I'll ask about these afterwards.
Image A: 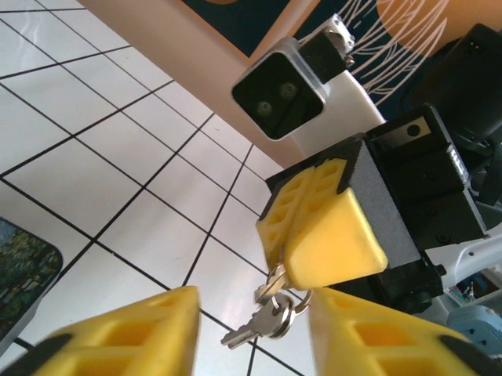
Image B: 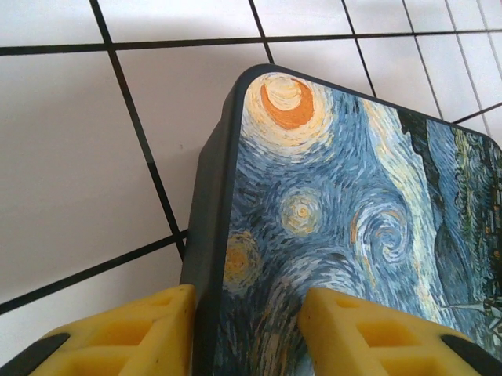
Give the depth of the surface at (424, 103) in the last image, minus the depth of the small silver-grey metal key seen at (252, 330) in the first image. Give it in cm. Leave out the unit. 18.8
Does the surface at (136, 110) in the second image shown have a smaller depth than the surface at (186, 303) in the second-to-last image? no
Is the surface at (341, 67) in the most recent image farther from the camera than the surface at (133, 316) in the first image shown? yes
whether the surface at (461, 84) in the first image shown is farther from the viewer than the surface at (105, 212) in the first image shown no
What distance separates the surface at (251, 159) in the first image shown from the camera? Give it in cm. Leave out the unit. 59.3
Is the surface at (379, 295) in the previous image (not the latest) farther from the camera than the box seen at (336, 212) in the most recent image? yes
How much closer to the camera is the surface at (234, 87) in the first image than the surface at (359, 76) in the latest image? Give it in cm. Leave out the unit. 8.2
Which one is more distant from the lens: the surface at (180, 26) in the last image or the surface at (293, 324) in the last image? surface at (180, 26) in the last image
